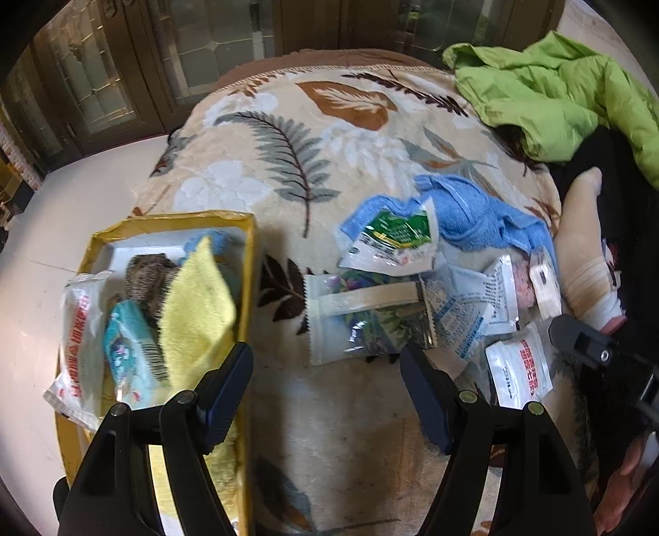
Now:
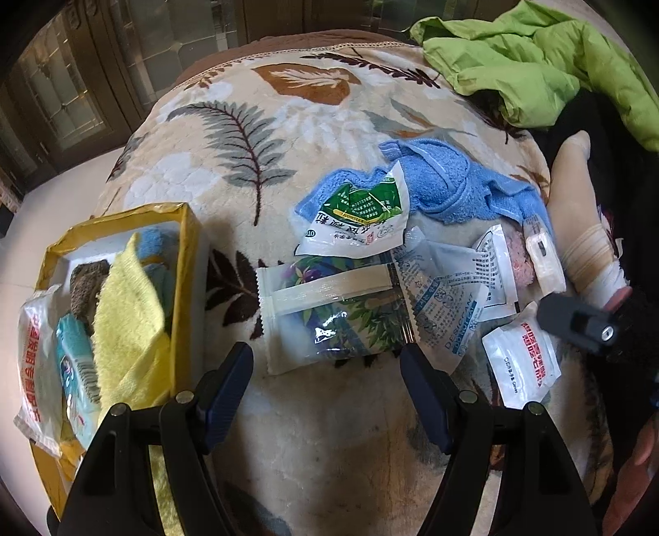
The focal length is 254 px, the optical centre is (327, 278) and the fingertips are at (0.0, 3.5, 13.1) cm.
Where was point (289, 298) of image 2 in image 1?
[334, 302]
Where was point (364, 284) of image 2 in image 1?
[396, 296]
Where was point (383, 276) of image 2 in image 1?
[411, 291]
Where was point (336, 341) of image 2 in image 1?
[371, 340]
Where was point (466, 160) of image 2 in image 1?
[486, 198]
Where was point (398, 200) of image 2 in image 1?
[428, 230]
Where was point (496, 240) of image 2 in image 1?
[504, 268]
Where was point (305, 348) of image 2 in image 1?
[345, 344]
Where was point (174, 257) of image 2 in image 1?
[233, 259]
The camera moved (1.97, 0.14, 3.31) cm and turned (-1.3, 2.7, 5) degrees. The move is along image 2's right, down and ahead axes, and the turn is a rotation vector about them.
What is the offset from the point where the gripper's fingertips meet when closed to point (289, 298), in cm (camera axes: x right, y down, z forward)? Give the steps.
In image 1: (334, 302)
Lens distortion: small
With the camera's turn undone = (334, 302) rotated by (1.3, -2.7, -5) degrees = (324, 296)
Disparity in x = 324 − 289 = 35 px
Pixels from centre = 324 − 327 = -3 px
Depth = (focal length × move right − pixels from centre × move ahead) ÷ disparity = (254 × 1.97 − (-3) × 3.31) ÷ 35 = (500.38 − (-9.93)) ÷ 35 = 510.31 ÷ 35 = 14.6 cm
Right of the camera = (x − centre x) × depth ÷ focal length = (289 − 327) × 14.6 ÷ 254 = -2.2 cm
Down from the camera = (y − centre y) × depth ÷ focal length = (298 − 278) × 14.6 ÷ 254 = 1.1 cm
From the fingertips = (right, down, depth) − fingertips = (-2.2, 1.1, 14.6) − (0.0, 3.5, 13.1) = (-2.2, -2.4, 1.5) cm
Between the fingers? no
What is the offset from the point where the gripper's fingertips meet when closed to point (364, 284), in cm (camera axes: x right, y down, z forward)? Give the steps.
In image 1: (396, 296)
Lens distortion: too large to triangulate
Depth by eye ≈ 13.8 cm
Right of the camera = (x − centre x) × depth ÷ focal length = (364 − 327) × 13.8 ÷ 254 = 2.0 cm
Down from the camera = (y − centre y) × depth ÷ focal length = (284 − 278) × 13.8 ÷ 254 = 0.3 cm
From the fingertips = (right, down, depth) − fingertips = (2.0, 0.3, 13.8) − (0.0, 3.5, 13.1) = (2.0, -3.2, 0.7) cm
Between the fingers? no
